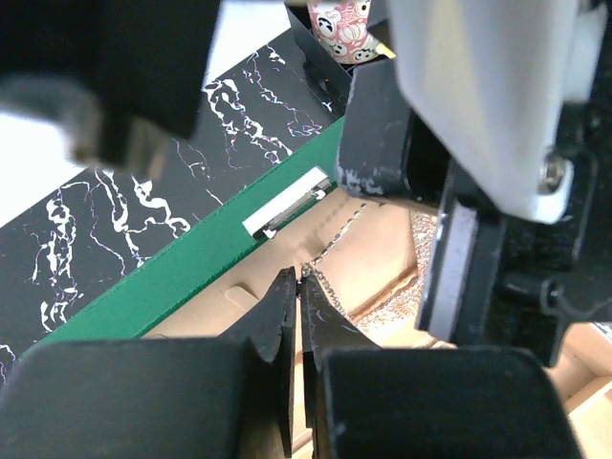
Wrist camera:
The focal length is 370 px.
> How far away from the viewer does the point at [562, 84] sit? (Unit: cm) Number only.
4.4
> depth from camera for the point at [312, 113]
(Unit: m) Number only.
0.410
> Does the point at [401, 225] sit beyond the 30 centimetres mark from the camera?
no
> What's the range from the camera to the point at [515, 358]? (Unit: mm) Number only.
34
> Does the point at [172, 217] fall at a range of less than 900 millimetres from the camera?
yes
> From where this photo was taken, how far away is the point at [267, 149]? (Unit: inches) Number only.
16.0
